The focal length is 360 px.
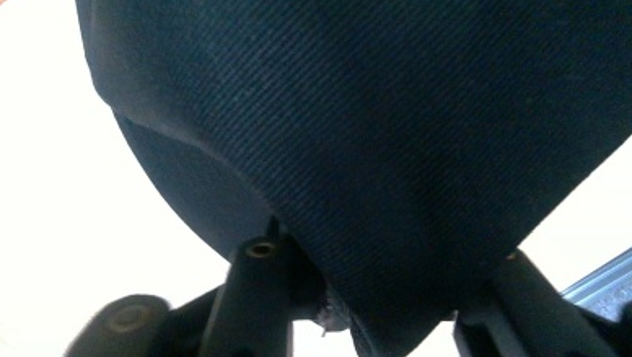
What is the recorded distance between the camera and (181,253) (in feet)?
0.695

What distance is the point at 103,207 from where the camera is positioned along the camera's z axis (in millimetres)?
203

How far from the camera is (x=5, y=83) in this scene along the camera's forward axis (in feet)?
0.601

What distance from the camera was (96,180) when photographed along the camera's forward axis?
0.650 ft

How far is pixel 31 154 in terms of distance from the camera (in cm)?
19.3

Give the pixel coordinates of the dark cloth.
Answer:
(386,131)

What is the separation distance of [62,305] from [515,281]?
0.252 meters

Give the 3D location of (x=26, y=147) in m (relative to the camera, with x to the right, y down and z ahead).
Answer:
(-0.155, -0.017, 0.192)

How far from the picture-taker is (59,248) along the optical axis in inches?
8.20

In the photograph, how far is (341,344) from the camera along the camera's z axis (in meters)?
0.234

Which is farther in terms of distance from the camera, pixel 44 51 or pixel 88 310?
pixel 88 310

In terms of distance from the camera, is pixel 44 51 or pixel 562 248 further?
pixel 562 248

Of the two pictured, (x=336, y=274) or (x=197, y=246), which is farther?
(x=197, y=246)

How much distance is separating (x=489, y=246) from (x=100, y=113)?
0.196 metres

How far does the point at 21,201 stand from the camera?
20.0 centimetres

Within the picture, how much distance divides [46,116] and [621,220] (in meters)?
0.342

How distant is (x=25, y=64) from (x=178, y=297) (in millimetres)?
150

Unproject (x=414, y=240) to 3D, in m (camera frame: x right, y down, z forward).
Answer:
(0.020, 0.013, 0.072)
